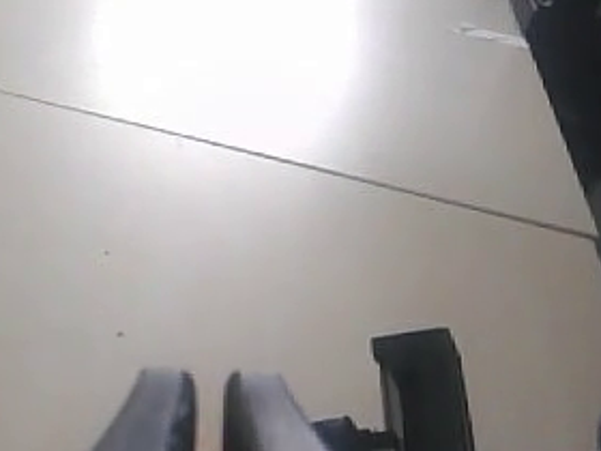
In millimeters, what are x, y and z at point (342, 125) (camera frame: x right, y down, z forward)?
(34, -83, 876)

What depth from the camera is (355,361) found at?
2.131 feet

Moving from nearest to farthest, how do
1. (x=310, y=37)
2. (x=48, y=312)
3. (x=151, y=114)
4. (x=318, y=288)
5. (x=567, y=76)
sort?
(x=48, y=312)
(x=318, y=288)
(x=151, y=114)
(x=310, y=37)
(x=567, y=76)

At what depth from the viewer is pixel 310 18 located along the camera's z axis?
1026 millimetres

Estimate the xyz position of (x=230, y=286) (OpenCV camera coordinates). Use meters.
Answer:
(-0.044, 0.039, 0.670)

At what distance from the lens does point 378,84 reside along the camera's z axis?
956 mm

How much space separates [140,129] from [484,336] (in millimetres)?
289

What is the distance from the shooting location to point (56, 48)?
0.843 m

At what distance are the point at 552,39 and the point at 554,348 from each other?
557mm

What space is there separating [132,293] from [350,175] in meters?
0.244

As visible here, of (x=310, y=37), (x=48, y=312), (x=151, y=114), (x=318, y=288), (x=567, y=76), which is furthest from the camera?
(x=567, y=76)

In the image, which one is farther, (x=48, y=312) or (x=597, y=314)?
(x=597, y=314)

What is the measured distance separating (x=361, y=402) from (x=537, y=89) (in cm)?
52.1

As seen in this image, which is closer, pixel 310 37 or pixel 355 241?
pixel 355 241

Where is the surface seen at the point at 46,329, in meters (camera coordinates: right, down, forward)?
(-0.144, 0.059, 0.592)

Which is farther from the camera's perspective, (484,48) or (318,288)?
(484,48)

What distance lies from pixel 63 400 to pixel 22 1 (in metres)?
0.453

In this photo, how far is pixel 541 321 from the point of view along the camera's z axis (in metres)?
0.741

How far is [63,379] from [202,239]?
16.4cm

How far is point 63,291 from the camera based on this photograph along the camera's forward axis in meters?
0.621

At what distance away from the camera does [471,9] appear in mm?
1159

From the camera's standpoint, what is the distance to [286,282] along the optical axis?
691 millimetres

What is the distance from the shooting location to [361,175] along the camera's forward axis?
32.43 inches
